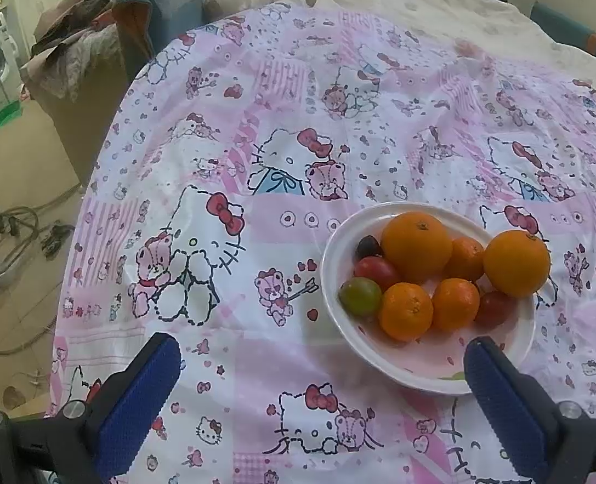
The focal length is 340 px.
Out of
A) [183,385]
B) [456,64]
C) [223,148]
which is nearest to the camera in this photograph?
[183,385]

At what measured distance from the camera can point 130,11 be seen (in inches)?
13.66

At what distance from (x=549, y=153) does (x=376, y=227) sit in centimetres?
35.8

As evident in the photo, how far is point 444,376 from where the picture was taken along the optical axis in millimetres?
215

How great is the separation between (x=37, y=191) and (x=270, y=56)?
120.1cm

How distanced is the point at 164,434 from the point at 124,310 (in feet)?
0.357

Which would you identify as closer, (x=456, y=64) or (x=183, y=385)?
(x=183, y=385)

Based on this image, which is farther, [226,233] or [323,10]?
[323,10]

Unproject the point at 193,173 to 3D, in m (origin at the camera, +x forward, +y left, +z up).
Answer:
(0.327, 0.106, 0.069)

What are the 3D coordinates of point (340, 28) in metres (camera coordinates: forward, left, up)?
(0.603, -0.081, 0.447)

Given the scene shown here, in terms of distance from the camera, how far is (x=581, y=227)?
314 mm

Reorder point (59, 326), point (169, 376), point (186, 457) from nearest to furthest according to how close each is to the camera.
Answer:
point (169, 376), point (186, 457), point (59, 326)

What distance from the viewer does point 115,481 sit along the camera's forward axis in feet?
0.508

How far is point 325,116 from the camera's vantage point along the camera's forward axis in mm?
450

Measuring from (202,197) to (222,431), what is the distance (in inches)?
8.02

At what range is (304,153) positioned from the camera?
15.09 inches

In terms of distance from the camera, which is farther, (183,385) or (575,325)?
(575,325)

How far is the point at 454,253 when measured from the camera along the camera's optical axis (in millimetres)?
279

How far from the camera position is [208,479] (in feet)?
0.543

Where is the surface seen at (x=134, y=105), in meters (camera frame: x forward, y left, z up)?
(0.376, 0.215, 0.175)

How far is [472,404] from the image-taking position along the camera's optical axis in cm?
20.9

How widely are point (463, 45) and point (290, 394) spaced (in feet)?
2.814

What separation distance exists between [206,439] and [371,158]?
329mm
